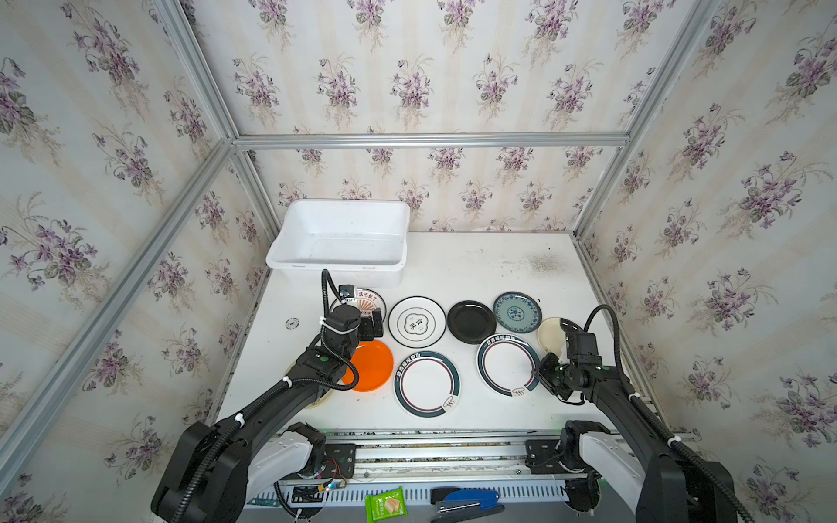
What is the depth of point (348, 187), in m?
1.158
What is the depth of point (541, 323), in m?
0.974
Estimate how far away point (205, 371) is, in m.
0.852
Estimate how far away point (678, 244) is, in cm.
84.5
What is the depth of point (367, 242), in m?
1.204
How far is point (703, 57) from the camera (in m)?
0.769
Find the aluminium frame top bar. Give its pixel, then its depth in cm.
(603, 137), 101.7 cm
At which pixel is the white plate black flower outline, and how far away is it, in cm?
(415, 321), 98.2 cm
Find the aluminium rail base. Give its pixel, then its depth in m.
(420, 463), 0.752 m
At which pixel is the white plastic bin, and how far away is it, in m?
(360, 244), 1.198 m
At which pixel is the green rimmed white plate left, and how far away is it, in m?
(427, 385), 0.855 m
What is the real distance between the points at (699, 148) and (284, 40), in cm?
108.2
